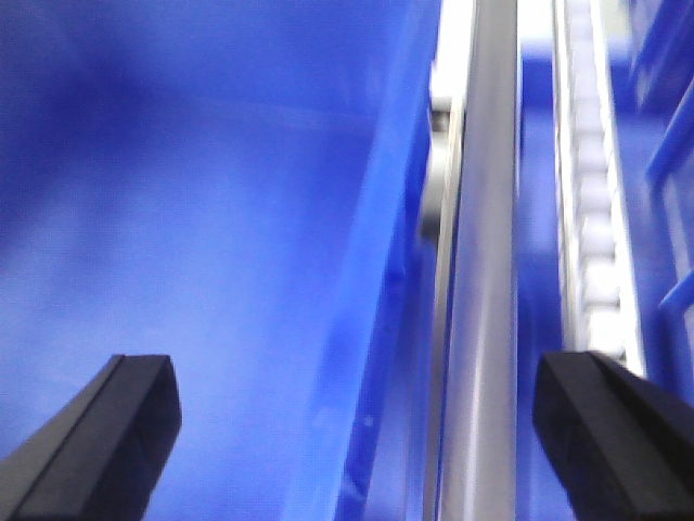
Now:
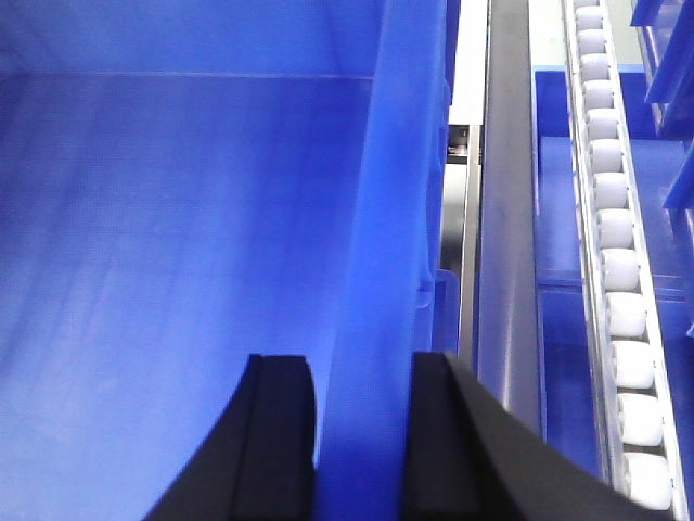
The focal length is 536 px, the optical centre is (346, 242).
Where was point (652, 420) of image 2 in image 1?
hidden
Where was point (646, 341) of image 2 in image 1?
[621, 309]
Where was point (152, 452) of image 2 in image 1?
hidden
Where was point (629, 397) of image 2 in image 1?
hidden
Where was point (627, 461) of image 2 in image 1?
hidden
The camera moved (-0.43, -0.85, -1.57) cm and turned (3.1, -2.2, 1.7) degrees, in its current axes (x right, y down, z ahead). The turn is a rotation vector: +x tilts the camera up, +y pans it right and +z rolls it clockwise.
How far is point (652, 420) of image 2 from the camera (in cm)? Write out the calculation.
In image 1: hidden, so can't triangulate
Depth ≈ 32.8 cm
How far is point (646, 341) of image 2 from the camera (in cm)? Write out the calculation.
In image 1: (621, 309)
Lens distortion: small
Without the rotation = (621, 309) rotated by (-3.1, 2.2, -1.7) degrees = (652, 332)
Parallax in y = 332 - 341 = -9 px, too small to triangulate
Depth ≈ 36.1 cm
